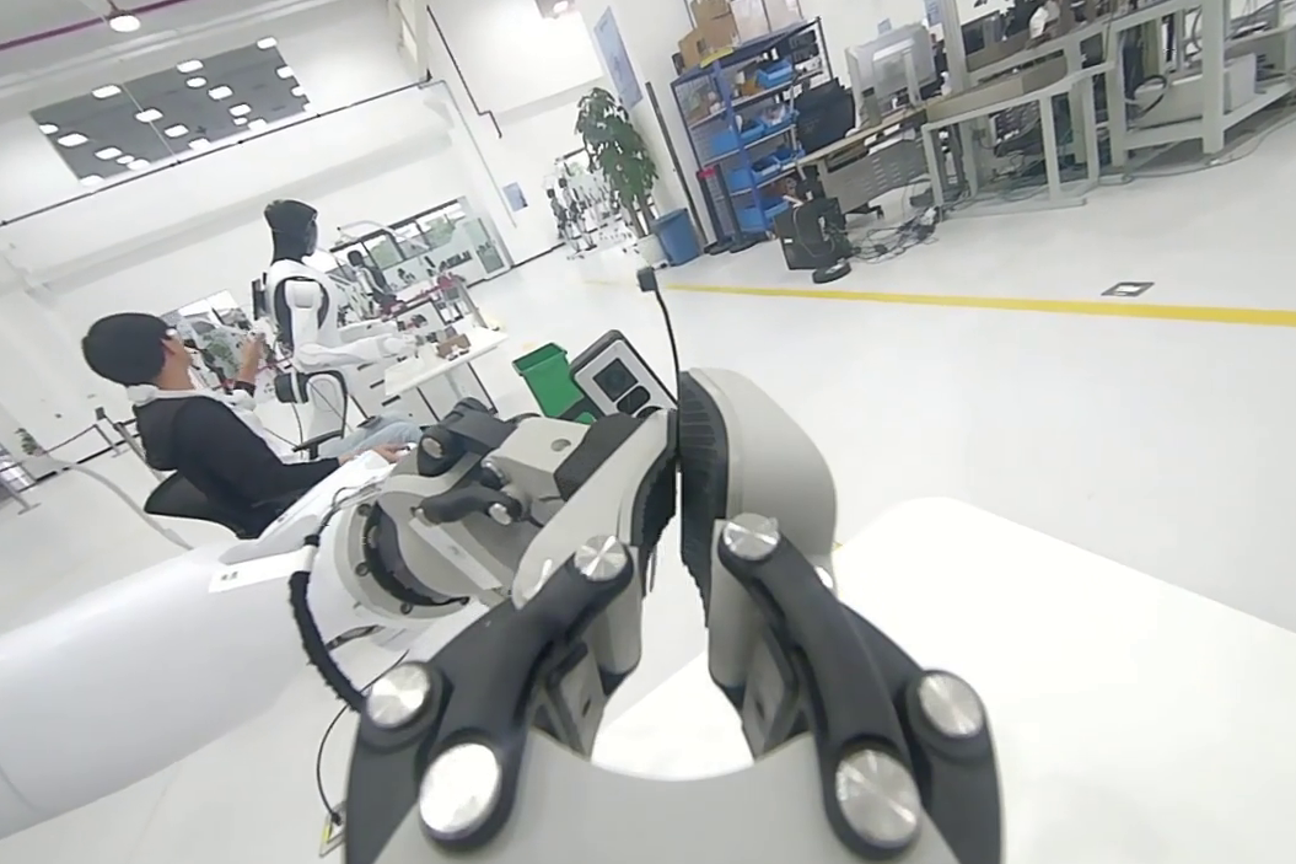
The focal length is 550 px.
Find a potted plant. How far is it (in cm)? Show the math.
Location: (612, 143)
Endpoints: (584, 97), (653, 214)
Apparent size = √((653 - 584)² + (214 - 97)²) = 136 px
Actual size ≈ 127.1 cm
Distance from the camera = focal length × actual size / apparent size = 550 × 127.1 / 136 = 514.0 cm
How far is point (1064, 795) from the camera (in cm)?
30.6
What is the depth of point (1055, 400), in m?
1.673
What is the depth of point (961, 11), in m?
3.780
